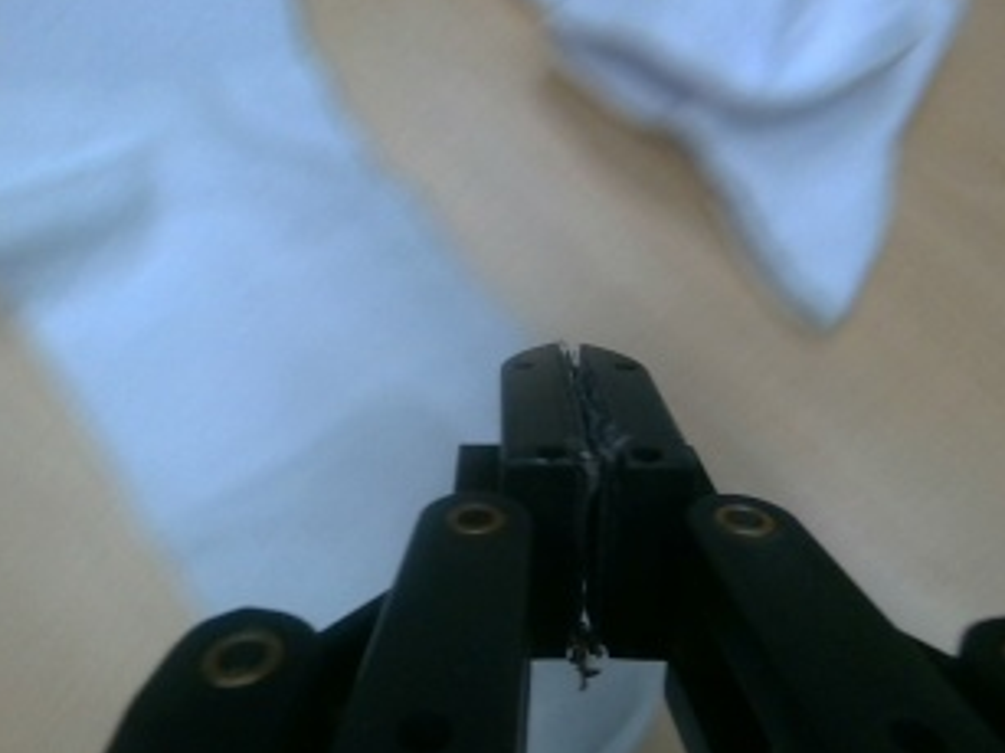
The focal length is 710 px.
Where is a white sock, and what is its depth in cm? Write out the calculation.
Location: (234, 289)
Endpoints: (59, 381), (365, 146)
Span in pixels = sqrt((365 - 59)^2 + (381 - 146)^2) = 386 px
True span: about 7.9 cm
Distance = focal length * true span / span in pixels = 710 * 7.9 / 386 = 14.5 cm
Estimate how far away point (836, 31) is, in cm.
17.7
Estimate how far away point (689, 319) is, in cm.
15.4
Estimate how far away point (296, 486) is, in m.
0.136
